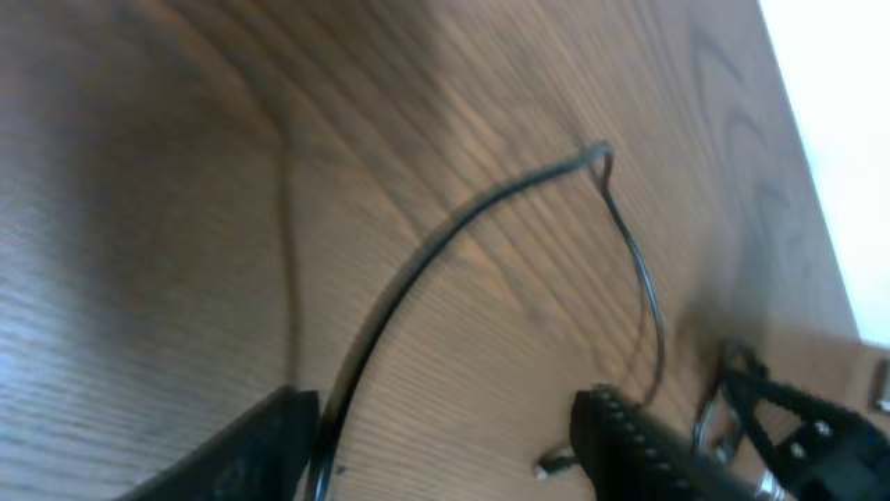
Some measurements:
TCP centering move for the wooden side board at (x=248, y=141): 7.1 centimeters to the left and 3.7 centimeters up
the wooden side board at (x=248, y=141) forward offset from the fingertips along the approach axis: 9.0 centimeters
